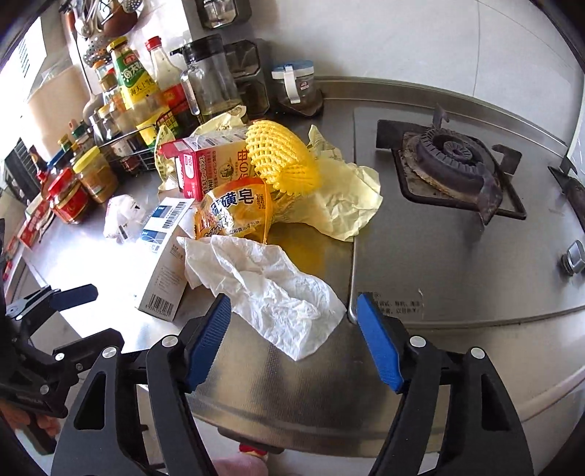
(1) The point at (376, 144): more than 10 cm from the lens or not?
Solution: Yep.
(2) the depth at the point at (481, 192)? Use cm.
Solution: Approximately 17.6 cm.
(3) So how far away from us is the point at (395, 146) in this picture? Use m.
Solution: 0.254 m.
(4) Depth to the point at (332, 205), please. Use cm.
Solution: It's roughly 18.2 cm from the lens.
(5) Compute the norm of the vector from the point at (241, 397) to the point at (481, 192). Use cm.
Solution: Looks like 29.8 cm.
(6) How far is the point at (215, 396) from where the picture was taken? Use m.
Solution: 0.134 m or so.
